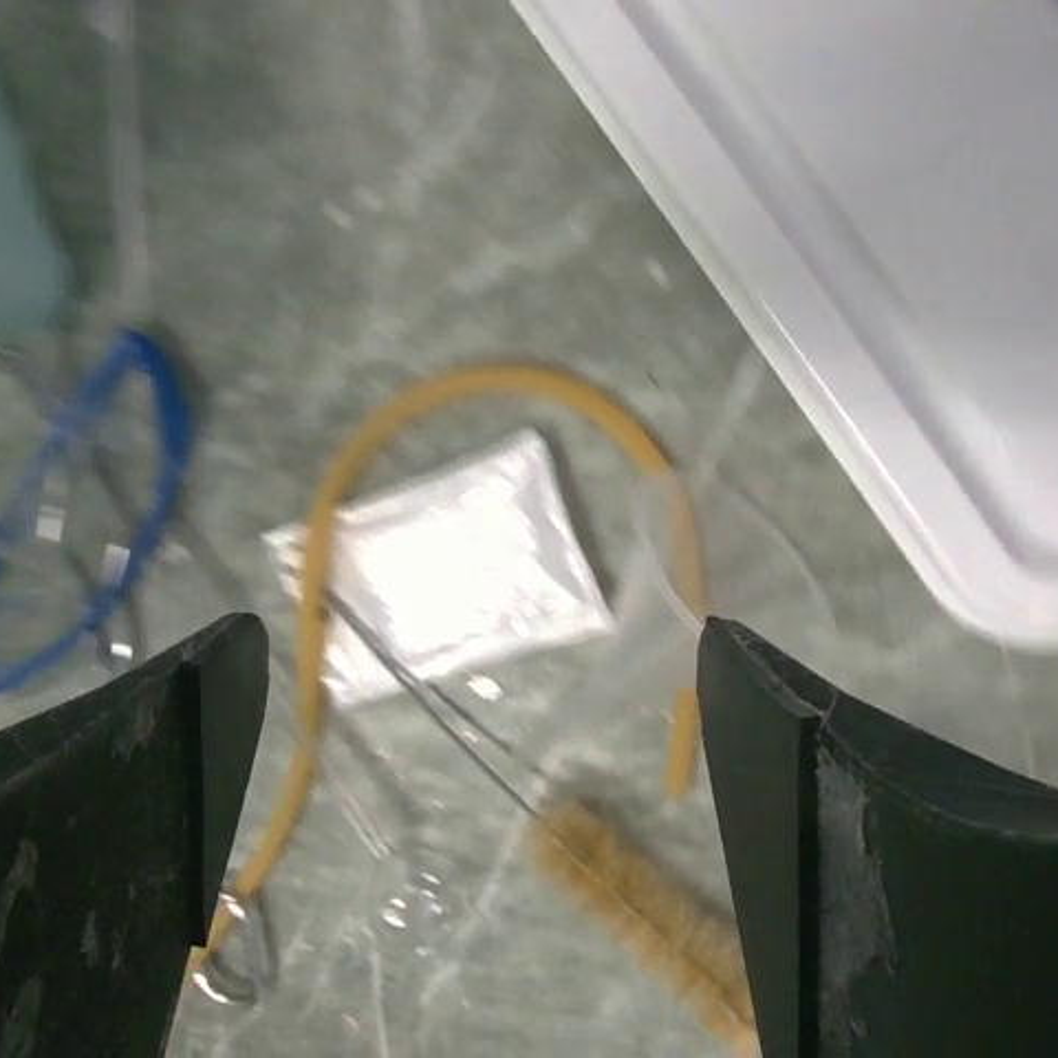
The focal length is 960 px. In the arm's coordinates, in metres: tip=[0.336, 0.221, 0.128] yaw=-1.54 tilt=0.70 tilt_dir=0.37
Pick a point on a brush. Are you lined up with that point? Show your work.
Brush: at (677, 935)
Spot straight below the gripper: (621, 497)
Offset right in the image ≈ 0.021 m
Offset up in the image ≈ -0.135 m
Image right, in the arm's axes = (cos(yaw), sin(yaw)) = (cos(-1.54), sin(-1.54)) = (0.031, -1.000)
Image up, in the arm's axes = (-sin(yaw), cos(yaw)) = (1.000, 0.031)
Move = offset right × image right + offset up × image up = 0.021 × (0.031, -1.000) + (-0.135) × (1.000, 0.031) = (-0.134, -0.025) m
Goal = tip + move = (0.336, 0.221) + (-0.134, -0.025) = (0.202, 0.196) m
Distance to move = √((-0.134)² + (-0.025)²) = 0.136 m
Lined up (within 0.02 m)? 0.136 ≥ 0.02, so no
